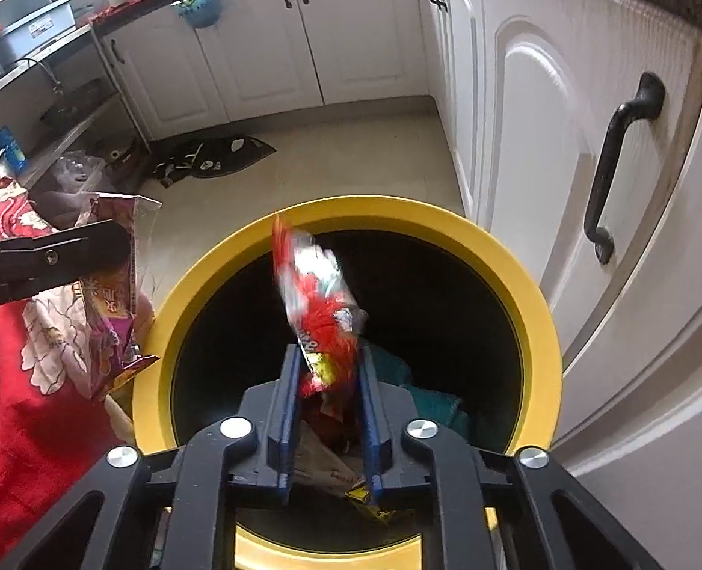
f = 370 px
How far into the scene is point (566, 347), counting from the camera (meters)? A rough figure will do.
0.27 m.
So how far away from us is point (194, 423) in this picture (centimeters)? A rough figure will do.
23 cm or so.
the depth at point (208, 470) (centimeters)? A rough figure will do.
That's 6 cm.
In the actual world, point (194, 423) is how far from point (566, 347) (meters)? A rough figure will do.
Roughly 0.30 m.
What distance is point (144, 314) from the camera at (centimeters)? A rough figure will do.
The camera is 23 cm from point (144, 314).
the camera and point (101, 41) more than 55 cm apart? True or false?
true
